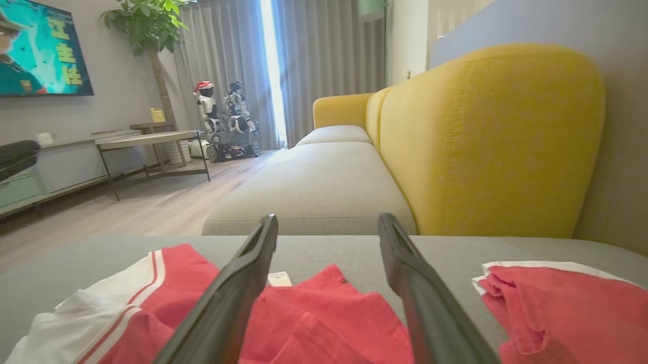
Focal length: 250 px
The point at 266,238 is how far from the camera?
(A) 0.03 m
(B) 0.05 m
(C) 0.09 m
C

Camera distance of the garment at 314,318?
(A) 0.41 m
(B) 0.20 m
B

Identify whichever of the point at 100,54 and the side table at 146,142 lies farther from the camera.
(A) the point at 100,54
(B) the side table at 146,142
A

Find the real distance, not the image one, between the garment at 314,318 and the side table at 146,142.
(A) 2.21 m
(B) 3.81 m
A

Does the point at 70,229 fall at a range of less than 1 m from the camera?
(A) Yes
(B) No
B

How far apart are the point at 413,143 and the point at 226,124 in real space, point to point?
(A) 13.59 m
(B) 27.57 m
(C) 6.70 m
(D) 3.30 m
D

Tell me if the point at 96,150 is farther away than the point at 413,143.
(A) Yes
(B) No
A

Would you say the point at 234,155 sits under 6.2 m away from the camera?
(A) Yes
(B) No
A

